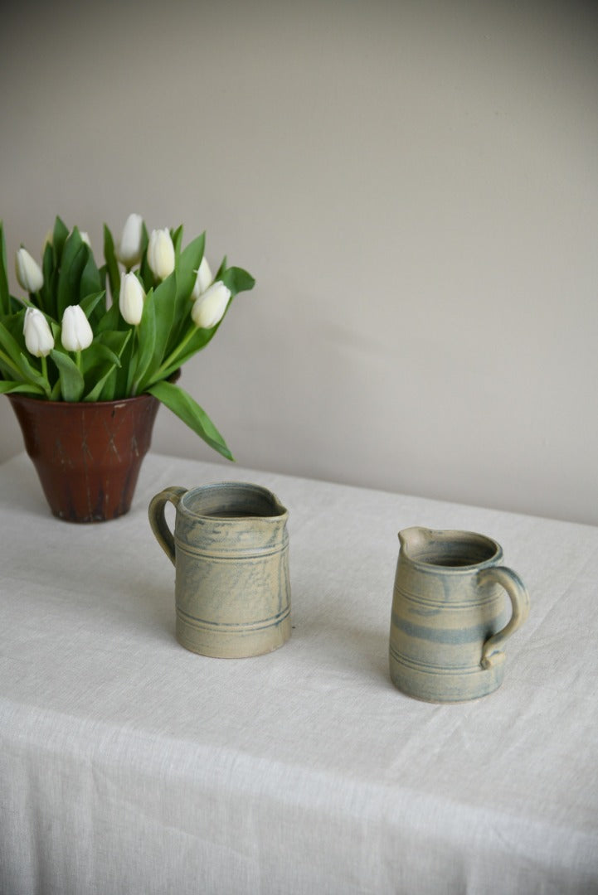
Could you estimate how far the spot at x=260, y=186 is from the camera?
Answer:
1734 mm
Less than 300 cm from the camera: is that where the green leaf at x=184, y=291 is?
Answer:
yes
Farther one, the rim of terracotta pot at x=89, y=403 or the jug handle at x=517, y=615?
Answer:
the rim of terracotta pot
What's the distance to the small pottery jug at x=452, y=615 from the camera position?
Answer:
1247 mm
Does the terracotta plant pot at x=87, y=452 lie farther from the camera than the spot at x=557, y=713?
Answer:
yes
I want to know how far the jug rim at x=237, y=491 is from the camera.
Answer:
1383 mm
